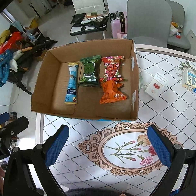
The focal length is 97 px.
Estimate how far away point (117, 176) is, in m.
0.28
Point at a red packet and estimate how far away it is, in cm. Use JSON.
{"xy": [112, 68], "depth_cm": 33.4}
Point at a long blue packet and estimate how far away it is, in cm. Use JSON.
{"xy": [72, 83], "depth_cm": 34.6}
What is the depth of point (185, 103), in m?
0.30
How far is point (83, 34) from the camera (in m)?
1.42
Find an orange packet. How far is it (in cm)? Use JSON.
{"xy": [112, 92], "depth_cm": 28.7}
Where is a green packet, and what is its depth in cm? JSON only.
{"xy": [90, 73], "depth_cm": 33.3}
